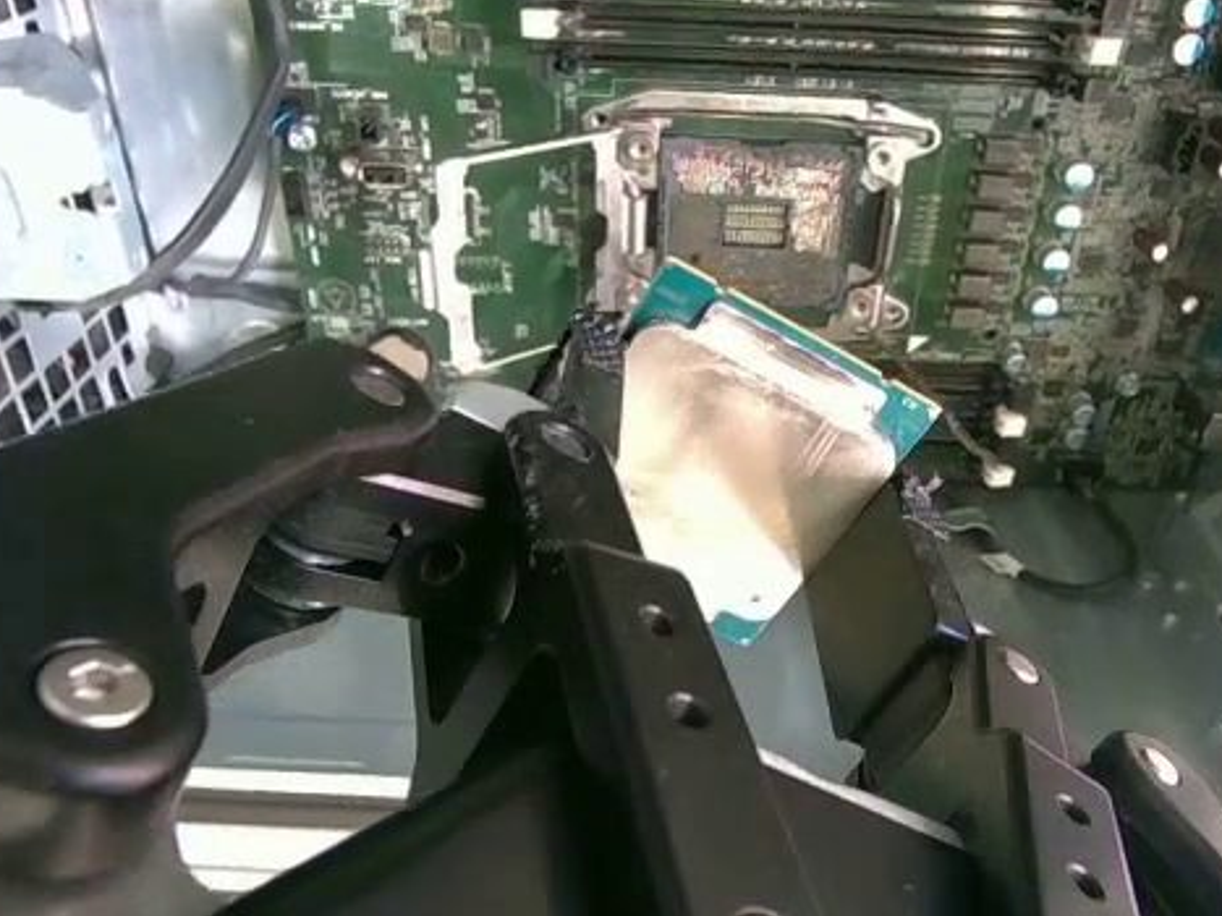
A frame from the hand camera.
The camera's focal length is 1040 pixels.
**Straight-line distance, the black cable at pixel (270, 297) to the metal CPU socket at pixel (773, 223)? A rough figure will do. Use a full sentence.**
The straight-line distance between the black cable at pixel (270, 297) and the metal CPU socket at pixel (773, 223) is 17 cm.

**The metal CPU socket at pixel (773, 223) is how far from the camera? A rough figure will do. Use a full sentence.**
Looking through the camera, the metal CPU socket at pixel (773, 223) is about 31 cm away.

